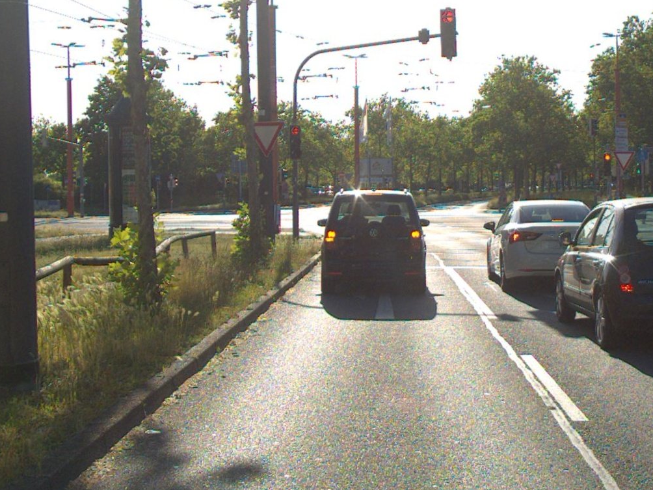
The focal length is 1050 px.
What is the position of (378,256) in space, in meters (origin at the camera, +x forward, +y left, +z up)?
(16.56, -0.82, -0.17)

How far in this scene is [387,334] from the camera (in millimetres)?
11858

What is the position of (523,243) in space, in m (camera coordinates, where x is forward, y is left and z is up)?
(16.75, -3.17, 0.02)

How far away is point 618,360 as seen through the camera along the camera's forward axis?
10068 mm

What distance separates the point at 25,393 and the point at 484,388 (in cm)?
353

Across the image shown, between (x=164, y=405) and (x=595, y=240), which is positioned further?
(x=595, y=240)

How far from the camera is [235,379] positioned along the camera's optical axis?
9077mm

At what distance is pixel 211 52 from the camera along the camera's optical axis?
118 feet

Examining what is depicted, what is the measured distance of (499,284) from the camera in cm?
1859

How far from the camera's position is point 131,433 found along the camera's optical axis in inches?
269

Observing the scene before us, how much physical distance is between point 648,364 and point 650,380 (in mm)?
795

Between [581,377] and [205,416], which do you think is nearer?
[205,416]

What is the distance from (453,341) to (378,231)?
546 centimetres

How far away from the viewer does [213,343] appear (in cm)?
1022

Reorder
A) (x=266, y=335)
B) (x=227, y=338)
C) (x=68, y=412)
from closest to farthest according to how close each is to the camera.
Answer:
(x=68, y=412) < (x=227, y=338) < (x=266, y=335)

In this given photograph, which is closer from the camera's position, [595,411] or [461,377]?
[595,411]

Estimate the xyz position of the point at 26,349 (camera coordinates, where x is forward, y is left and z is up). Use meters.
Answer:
(7.50, 2.09, -0.69)

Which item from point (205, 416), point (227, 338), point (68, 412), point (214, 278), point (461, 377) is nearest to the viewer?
point (68, 412)

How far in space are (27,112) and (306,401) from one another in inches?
113

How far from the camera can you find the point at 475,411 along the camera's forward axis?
762 centimetres

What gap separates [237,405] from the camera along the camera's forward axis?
7.87 metres

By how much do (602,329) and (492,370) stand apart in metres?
2.18

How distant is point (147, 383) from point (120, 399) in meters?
0.60
